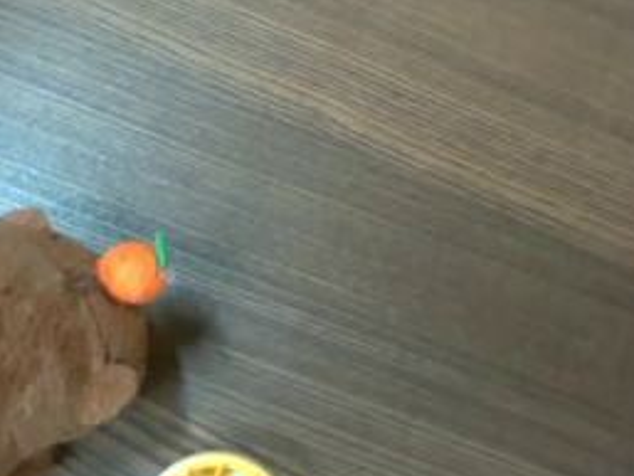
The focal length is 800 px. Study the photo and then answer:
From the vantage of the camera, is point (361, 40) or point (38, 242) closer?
point (38, 242)

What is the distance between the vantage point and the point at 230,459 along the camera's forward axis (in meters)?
0.26

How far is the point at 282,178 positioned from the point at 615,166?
0.13m

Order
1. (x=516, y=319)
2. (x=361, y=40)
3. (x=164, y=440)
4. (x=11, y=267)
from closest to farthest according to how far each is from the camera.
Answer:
(x=11, y=267) → (x=164, y=440) → (x=516, y=319) → (x=361, y=40)

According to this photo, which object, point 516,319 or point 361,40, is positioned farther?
point 361,40

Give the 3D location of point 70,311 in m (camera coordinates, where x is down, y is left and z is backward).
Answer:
(0.021, 0.071, -0.229)

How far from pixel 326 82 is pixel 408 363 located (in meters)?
0.12

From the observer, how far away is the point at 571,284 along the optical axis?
306 millimetres

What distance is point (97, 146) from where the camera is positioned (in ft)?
1.00

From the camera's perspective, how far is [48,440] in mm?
232

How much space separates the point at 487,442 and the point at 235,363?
92 millimetres

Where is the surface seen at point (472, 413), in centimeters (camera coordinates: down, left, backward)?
(6.2, -5.5, -29.0)

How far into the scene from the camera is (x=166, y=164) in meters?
0.31

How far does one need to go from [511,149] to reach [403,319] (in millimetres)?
82

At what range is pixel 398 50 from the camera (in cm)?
32.9

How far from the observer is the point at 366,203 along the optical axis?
0.31 metres

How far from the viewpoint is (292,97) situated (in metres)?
0.32

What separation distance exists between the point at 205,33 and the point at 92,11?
0.158ft

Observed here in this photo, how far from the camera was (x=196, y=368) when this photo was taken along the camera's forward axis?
0.28m

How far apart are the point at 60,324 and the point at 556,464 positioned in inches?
6.94

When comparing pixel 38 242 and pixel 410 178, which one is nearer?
pixel 38 242

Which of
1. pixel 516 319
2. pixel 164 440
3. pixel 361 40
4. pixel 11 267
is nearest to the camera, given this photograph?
pixel 11 267

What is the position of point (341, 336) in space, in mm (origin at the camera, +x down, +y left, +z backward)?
(35, -9, -293)
